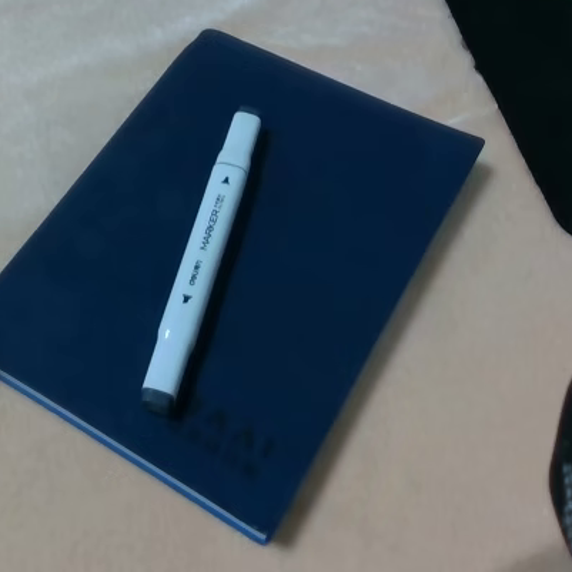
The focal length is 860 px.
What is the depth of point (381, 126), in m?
0.411
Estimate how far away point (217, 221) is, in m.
0.368
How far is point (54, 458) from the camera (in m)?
0.340
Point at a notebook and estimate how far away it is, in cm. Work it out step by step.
Position in the image: (324, 258)
Opposite edges: (48, 216), (354, 381)
Size in pixels = √((354 − 48)² + (381 − 216)²) = 348 px
Actual size ≈ 15.0 cm
Depth = focal length × actual size ÷ size in pixels = 860 × 15.0 ÷ 348 = 37.1 cm
